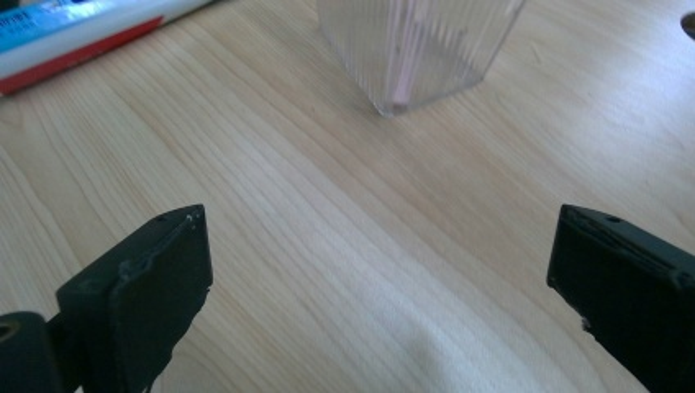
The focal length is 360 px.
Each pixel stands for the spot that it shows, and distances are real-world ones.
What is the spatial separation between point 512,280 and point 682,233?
10.0 centimetres

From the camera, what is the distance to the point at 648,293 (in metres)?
0.062

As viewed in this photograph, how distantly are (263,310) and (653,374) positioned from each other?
0.138m

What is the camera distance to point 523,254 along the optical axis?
17.8 centimetres

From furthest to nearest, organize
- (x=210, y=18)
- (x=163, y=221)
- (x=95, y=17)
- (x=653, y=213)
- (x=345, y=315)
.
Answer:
(x=210, y=18), (x=95, y=17), (x=653, y=213), (x=345, y=315), (x=163, y=221)

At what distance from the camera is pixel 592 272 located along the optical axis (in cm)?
7.3

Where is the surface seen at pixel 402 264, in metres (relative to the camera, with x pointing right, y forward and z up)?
(0.027, 0.174, -0.034)

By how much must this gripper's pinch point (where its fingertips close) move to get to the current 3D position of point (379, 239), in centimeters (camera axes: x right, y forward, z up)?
(0.8, 6.8, -1.6)

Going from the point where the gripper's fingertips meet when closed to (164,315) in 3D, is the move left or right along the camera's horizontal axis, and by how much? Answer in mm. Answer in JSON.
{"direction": "left", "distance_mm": 44}

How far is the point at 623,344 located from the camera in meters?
0.068

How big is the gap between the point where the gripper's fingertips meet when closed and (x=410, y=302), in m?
0.071

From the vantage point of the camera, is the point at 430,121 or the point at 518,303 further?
the point at 430,121

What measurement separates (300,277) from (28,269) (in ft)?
0.427

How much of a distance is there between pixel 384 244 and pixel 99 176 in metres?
0.160

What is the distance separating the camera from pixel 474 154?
20.8 centimetres

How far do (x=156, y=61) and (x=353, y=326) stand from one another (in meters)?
0.215

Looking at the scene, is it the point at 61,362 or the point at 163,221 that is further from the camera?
the point at 163,221

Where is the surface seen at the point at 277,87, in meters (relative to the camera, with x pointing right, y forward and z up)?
(-0.045, 0.231, 0.070)

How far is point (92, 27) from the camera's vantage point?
0.735 feet

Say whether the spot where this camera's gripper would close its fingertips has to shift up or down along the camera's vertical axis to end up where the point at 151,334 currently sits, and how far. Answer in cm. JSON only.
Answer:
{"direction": "down", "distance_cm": 1.9}

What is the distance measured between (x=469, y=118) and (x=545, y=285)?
0.106 m

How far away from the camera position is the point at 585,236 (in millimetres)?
74

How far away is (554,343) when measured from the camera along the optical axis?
158 mm

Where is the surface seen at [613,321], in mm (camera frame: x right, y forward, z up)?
(52, 69, -25)

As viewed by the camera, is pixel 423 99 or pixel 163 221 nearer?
pixel 163 221

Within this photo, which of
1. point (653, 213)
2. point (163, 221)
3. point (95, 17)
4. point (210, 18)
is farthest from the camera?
point (210, 18)

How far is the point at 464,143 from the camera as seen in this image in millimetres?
212
